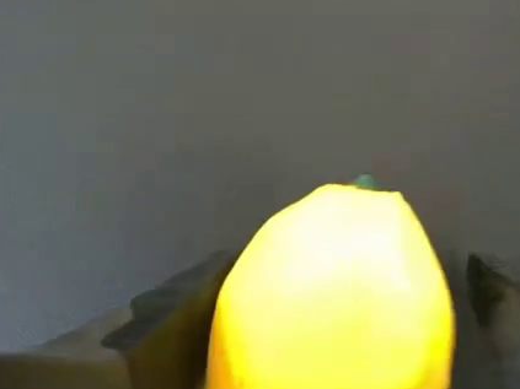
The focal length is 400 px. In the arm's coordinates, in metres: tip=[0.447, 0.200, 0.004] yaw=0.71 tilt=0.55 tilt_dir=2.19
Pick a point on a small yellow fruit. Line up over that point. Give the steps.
Small yellow fruit: pixel (333, 297)
Where the gripper would land: (352, 270)
Gap right in the picture ~ -0.008 m
Gap up in the picture ~ -0.006 m
Picture right, in the arm's axes = (cos(yaw), sin(yaw)) = (cos(0.71), sin(0.71)) = (0.758, 0.652)
Picture up, in the arm's axes = (-sin(yaw), cos(yaw)) = (-0.652, 0.758)
Move = gap right * picture right + gap up * picture up = -0.008 * (0.758, 0.652) + (-0.006) * (-0.652, 0.758) = (-0.002, -0.010) m
Target = tip + move = (0.447, 0.200) + (-0.002, -0.010) = (0.445, 0.190) m
Distance to move = sqrt((-0.002)**2 + (-0.010)**2) = 0.010 m
Lined up before moving (within 0.02 m)? 0.010 < 0.02, so yes
